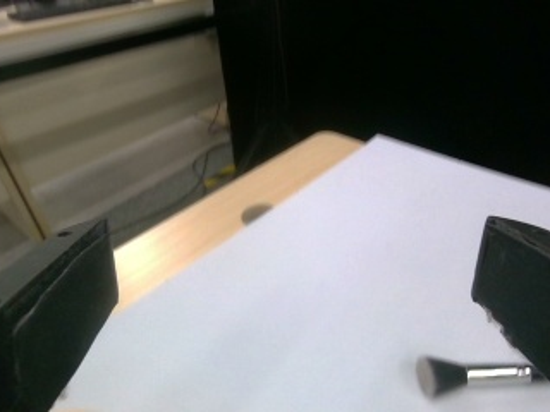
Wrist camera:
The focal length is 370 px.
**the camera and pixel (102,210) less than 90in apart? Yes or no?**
yes

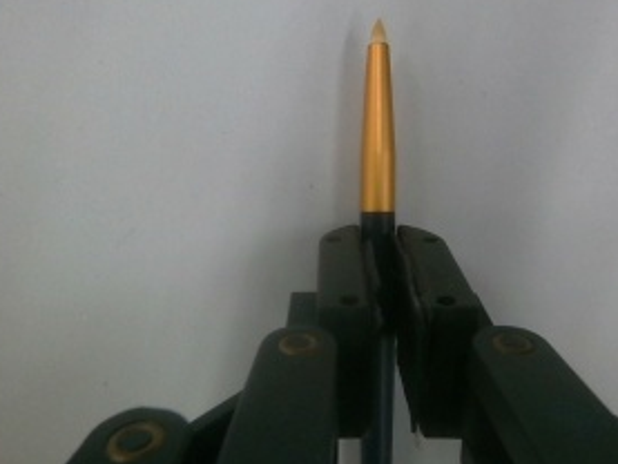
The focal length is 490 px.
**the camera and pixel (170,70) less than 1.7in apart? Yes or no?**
no

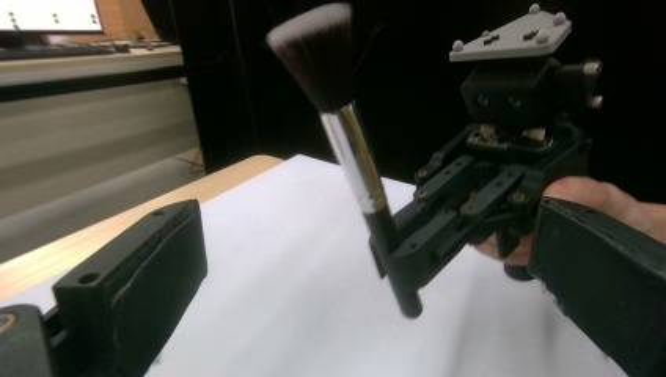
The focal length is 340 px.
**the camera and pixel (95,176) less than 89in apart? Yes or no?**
yes

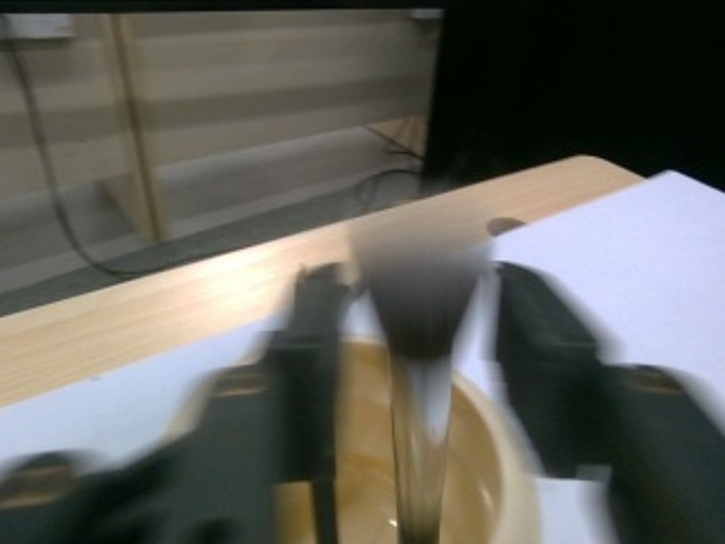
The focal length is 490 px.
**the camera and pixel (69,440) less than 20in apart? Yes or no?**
yes

